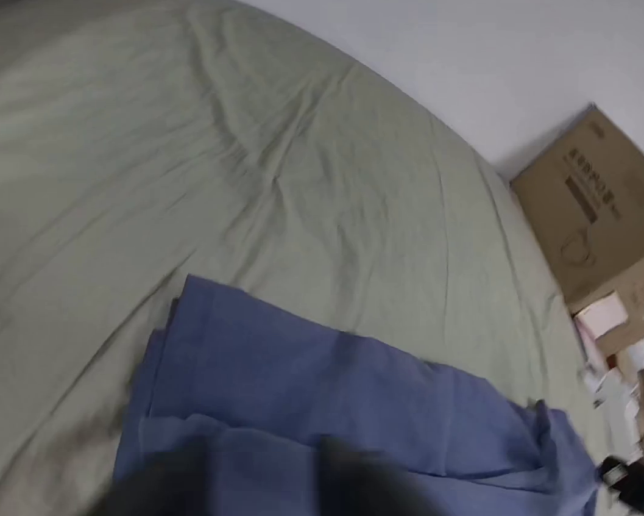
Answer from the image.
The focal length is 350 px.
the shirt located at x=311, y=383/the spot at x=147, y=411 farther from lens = The shirt located at x=311, y=383
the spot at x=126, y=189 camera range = 23.4 centimetres
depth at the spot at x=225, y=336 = 19.4 centimetres
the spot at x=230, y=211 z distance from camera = 28.3 centimetres
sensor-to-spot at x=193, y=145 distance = 30.8 centimetres
